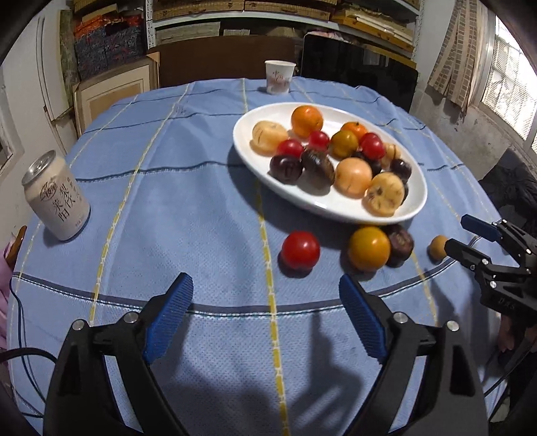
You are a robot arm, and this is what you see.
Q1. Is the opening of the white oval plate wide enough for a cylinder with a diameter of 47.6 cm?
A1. No.

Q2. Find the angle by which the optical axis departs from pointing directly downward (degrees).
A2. 39

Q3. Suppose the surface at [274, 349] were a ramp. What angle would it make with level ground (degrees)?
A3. 0

